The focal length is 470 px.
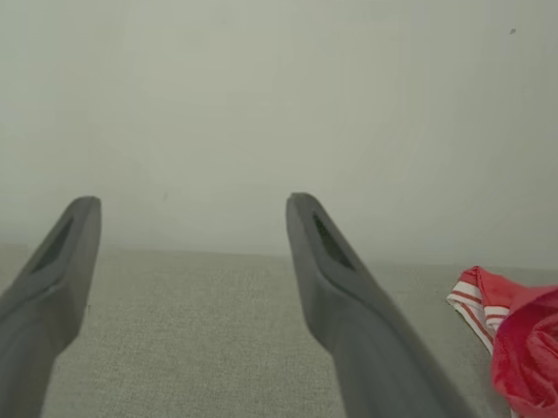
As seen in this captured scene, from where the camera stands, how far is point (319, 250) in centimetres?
9.6

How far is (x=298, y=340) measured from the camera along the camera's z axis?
1.129 feet

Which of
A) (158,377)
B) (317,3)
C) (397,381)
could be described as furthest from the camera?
(317,3)

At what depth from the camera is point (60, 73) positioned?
0.528 m

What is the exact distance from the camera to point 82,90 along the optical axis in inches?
21.09

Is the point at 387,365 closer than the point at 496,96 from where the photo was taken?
Yes

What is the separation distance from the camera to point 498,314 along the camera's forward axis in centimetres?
35.5

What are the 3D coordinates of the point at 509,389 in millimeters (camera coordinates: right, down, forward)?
(137, 108, 300)

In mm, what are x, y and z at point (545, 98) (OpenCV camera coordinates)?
(280, -118, 529)

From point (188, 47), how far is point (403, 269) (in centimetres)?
32.8

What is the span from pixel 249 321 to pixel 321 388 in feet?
0.259

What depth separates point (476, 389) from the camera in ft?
1.040

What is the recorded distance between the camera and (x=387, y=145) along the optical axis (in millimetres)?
554

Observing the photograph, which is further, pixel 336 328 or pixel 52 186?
pixel 52 186

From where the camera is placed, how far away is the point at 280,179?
1.882ft

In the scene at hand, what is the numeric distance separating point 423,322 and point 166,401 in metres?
0.204

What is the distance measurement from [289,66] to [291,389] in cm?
35.1

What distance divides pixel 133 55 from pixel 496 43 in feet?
1.285

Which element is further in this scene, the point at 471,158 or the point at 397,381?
the point at 471,158

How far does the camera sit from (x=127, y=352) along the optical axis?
317 mm

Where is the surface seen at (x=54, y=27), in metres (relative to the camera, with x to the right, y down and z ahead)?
(-0.261, -0.214, 0.507)

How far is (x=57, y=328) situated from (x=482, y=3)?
1.753 feet

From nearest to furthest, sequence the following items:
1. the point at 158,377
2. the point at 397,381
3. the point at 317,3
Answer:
the point at 397,381
the point at 158,377
the point at 317,3
